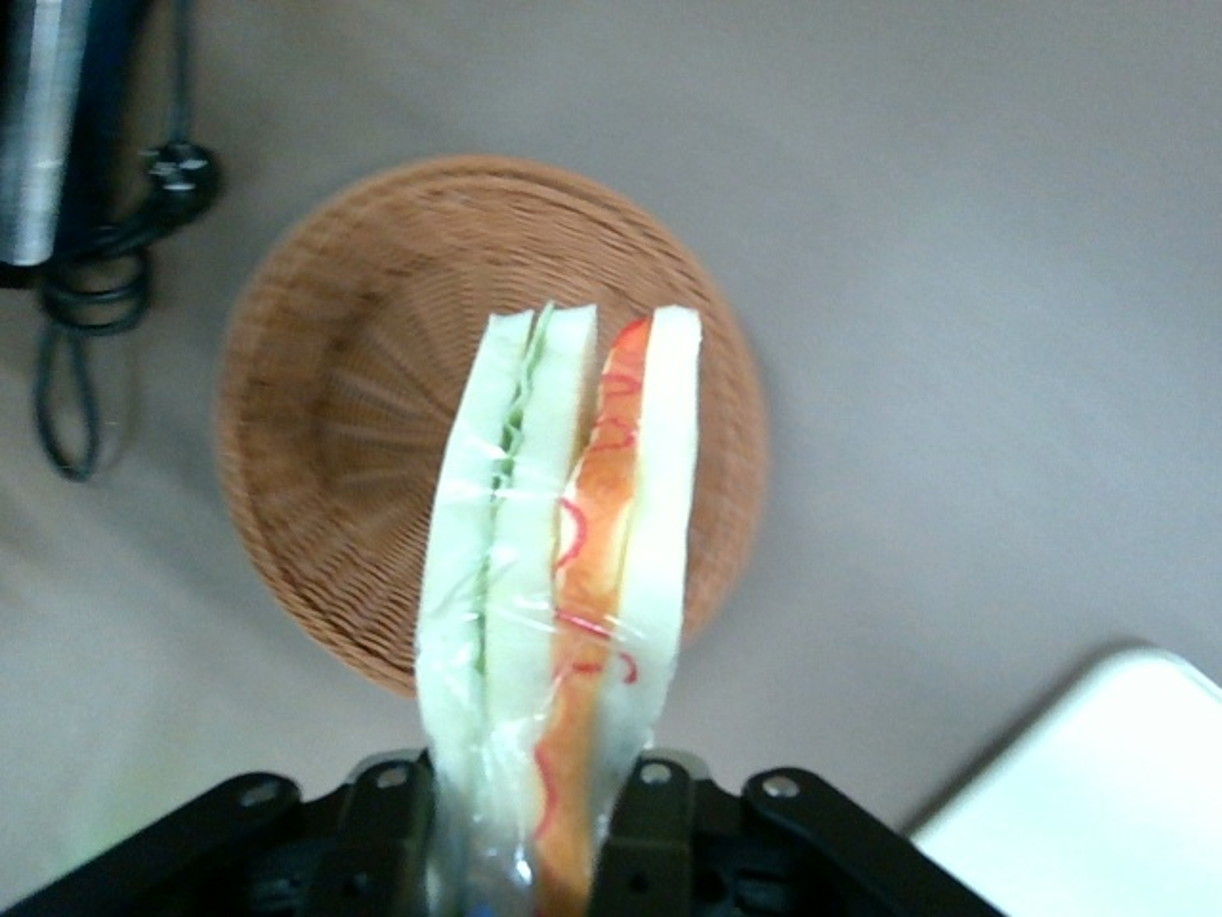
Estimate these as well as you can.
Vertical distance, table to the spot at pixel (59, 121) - 9.0 centimeters
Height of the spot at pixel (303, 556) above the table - 4.4 centimeters
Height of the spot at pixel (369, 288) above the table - 2.0 centimeters
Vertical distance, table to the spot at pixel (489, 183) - 4.9 centimeters
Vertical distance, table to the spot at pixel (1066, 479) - 0.0 centimeters
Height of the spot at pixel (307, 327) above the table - 3.3 centimeters
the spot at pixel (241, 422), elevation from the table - 5.5 centimeters
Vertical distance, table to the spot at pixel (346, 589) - 3.7 centimeters
